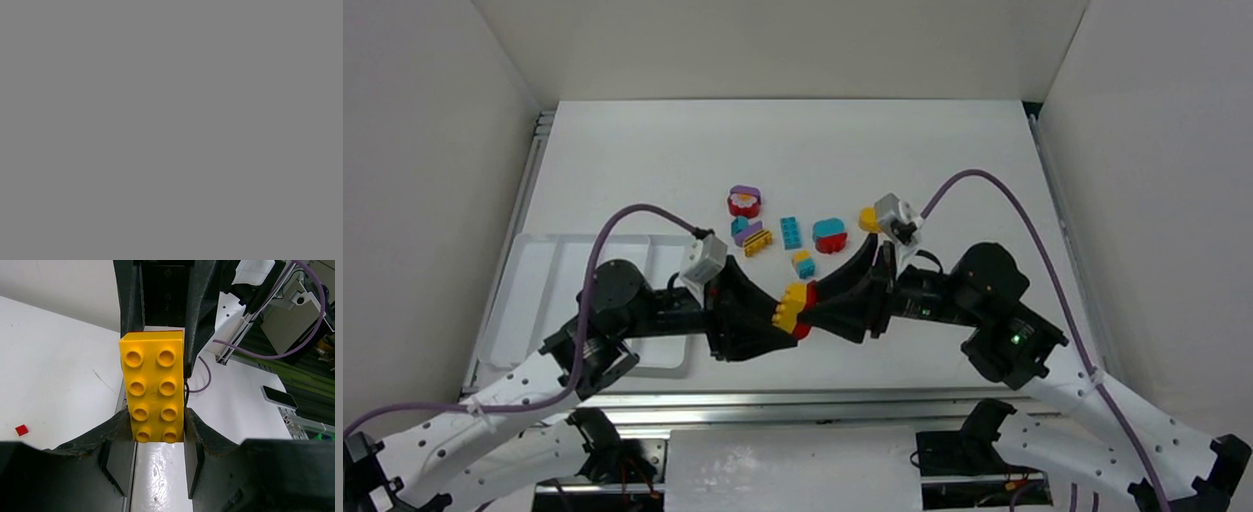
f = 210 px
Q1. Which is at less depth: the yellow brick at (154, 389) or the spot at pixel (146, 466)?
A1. the yellow brick at (154, 389)

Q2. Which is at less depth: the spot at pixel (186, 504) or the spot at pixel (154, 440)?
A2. the spot at pixel (154, 440)

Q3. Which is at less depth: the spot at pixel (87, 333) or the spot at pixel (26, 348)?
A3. the spot at pixel (26, 348)

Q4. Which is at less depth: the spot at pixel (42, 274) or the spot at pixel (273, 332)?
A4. the spot at pixel (42, 274)

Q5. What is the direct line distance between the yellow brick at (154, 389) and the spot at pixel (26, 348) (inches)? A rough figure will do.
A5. ~22 inches

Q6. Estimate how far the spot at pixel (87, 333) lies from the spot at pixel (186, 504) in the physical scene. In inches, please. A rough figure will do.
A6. ~22 inches

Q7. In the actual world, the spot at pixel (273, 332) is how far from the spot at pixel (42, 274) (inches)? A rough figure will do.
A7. ~149 inches

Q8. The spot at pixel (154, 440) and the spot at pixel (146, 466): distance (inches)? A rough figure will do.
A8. ~13 inches

